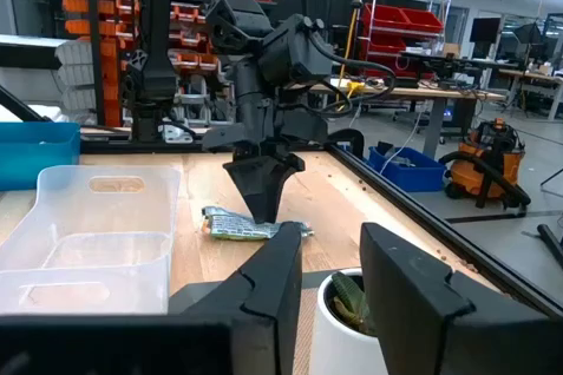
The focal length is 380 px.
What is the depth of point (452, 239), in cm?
47.8
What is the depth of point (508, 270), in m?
0.413
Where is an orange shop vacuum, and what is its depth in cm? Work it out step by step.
Location: (488, 157)
Opposite edges: (479, 125), (487, 199)
Size in pixels = sqrt((487 - 479)^2 + (199 - 125)^2) = 74 px
True size ≈ 53.1 cm
Depth = focal length * true size / size in pixels = 380 * 53.1 / 74 = 272.7 cm
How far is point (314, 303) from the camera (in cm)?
36.2
